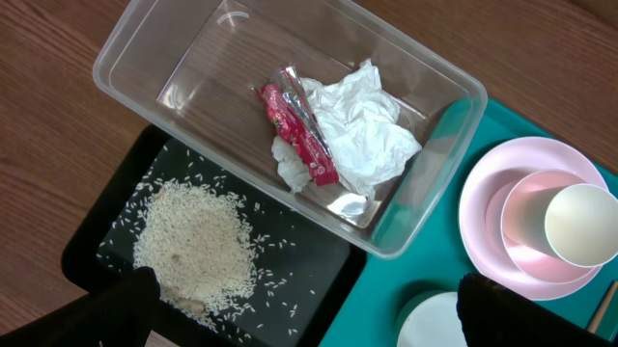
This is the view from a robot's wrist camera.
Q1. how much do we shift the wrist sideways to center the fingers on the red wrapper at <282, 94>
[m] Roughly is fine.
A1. left 0.03 m

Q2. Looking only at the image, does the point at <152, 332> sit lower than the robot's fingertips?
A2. yes

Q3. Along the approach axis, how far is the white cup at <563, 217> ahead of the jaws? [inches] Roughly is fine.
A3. 7 in

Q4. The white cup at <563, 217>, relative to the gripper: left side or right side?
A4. right

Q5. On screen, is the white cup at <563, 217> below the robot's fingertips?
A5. no

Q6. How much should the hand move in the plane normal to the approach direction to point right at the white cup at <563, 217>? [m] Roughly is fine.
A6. right 0.23 m and down 0.09 m

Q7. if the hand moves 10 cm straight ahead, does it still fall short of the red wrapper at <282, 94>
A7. yes

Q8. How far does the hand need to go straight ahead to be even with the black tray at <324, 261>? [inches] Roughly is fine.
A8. 8 in

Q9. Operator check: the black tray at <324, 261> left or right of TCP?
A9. right

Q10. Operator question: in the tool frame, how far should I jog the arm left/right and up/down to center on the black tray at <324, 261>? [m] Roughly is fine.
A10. right 0.02 m and down 0.18 m

